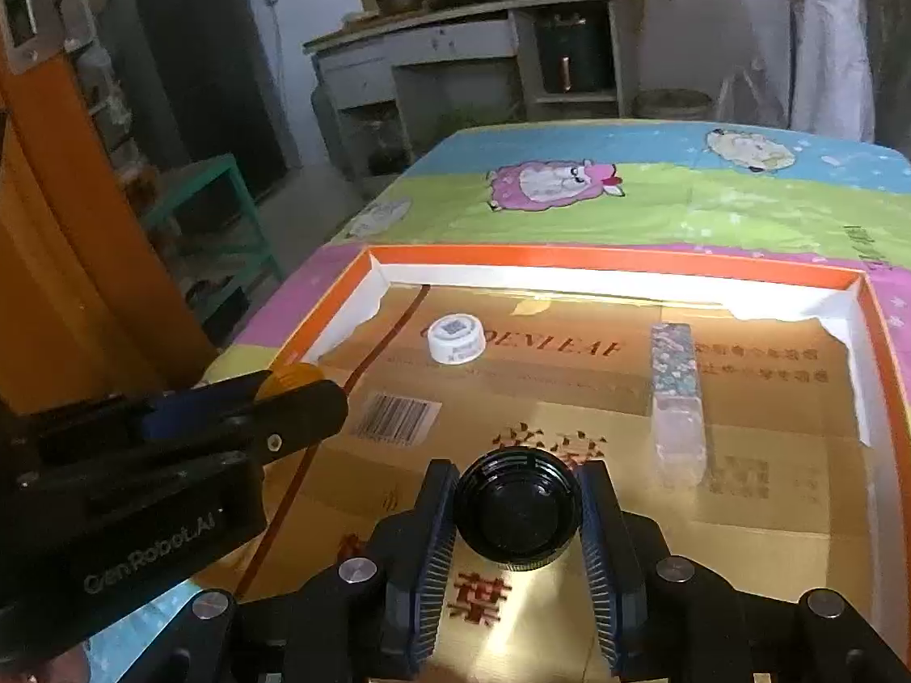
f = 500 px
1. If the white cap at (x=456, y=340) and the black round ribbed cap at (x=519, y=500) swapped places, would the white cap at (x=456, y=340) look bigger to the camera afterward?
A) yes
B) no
A
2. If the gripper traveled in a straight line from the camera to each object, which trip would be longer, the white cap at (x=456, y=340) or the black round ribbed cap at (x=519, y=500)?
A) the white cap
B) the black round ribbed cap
A
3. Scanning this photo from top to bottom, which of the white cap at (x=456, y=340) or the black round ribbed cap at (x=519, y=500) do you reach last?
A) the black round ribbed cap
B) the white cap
A
